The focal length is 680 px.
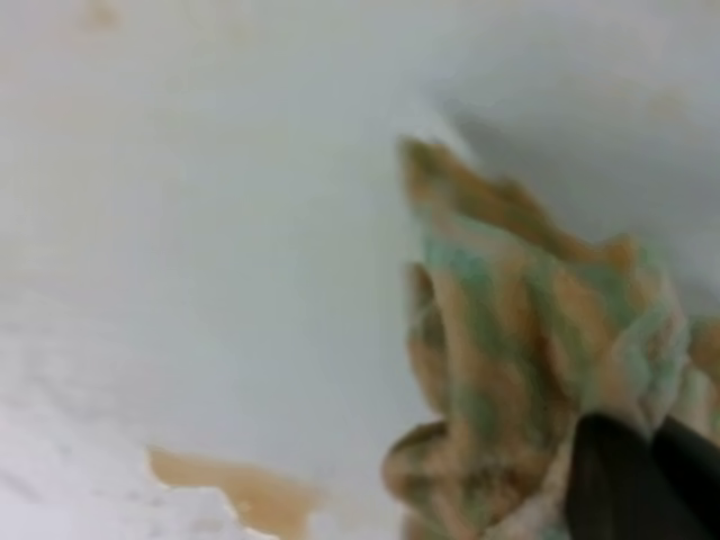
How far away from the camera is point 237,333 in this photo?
20.5cm

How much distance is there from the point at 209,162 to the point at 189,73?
0.081ft

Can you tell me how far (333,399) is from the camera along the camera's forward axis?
205 mm

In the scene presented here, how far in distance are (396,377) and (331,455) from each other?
3.2 cm

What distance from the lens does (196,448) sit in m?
0.213

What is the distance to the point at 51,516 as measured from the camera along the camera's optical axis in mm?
225

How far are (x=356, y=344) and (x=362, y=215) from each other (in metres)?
0.038

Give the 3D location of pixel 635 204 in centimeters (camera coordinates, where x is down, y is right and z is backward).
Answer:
(-2.3, 7.7, -18.6)

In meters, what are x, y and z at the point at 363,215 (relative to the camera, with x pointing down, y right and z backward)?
(-0.021, 0.005, -0.193)

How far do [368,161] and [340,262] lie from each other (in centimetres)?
3.0

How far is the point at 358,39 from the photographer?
0.610 ft

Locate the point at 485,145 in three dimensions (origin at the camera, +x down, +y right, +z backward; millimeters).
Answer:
(-39, 37, -186)

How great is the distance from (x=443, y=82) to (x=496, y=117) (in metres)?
0.017

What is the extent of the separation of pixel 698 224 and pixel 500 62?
2.70 inches

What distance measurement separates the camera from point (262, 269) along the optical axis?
200mm

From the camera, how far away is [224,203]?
0.197m

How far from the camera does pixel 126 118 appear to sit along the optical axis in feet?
0.644

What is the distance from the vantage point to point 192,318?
20.5cm
